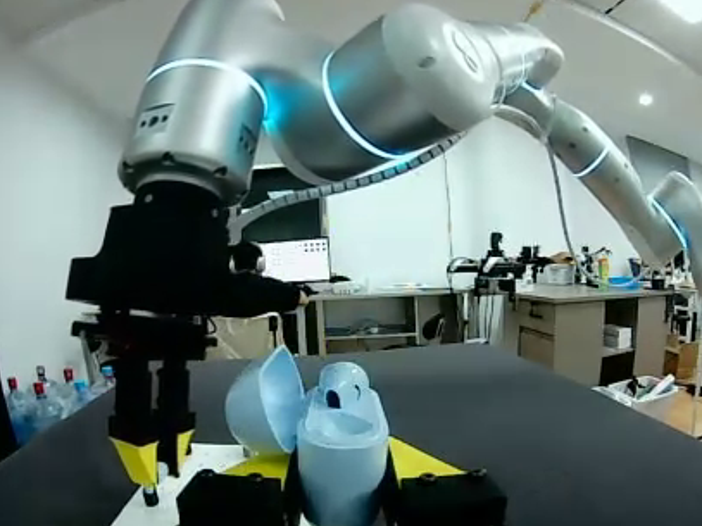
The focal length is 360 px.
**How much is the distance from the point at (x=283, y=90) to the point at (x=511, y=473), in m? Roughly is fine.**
0.33 m

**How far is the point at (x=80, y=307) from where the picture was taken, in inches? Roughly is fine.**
82 in

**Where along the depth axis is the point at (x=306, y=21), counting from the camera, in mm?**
1956 mm

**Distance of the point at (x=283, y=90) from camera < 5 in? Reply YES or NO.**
NO

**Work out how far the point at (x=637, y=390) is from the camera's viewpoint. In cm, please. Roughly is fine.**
132 cm

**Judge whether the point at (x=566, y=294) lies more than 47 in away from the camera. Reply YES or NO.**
YES

